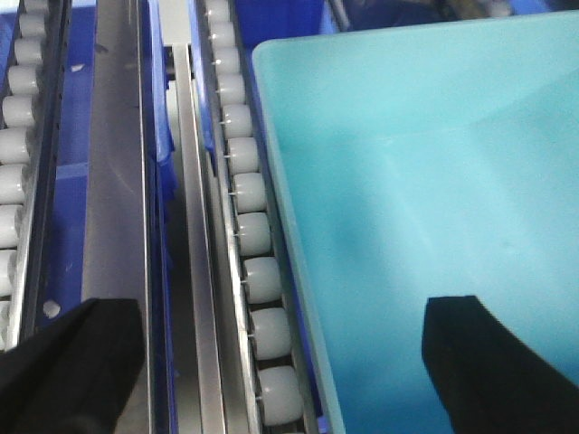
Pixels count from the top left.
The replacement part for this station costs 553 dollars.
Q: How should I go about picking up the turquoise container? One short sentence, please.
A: Grip it firmly by its rim and lift it straight up so it stays level.
Q: What is the range offset of the pale blue bin at [433, 162] behind the spot at [372, 393]? (in millimetres)
A: 82 mm
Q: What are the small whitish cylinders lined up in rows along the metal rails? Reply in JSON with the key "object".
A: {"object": "rollers"}
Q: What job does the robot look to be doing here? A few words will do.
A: Possibly handling a bin on rollers
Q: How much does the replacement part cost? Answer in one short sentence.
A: The replacement part costs 553 dollars.
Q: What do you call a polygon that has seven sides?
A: A heptagon
